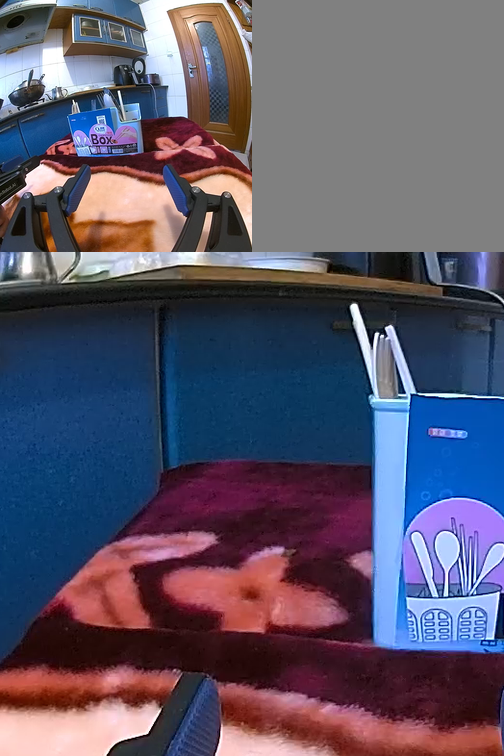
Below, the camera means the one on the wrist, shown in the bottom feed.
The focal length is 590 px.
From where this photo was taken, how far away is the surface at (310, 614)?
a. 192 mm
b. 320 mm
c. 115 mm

b

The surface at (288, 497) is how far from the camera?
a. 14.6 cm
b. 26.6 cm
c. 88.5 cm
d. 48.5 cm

d

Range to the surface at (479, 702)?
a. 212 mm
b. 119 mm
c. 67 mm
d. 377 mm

a

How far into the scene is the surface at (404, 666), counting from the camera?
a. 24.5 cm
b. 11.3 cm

a

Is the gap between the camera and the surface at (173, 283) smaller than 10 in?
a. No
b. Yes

a

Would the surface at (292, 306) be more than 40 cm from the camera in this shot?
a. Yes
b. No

a

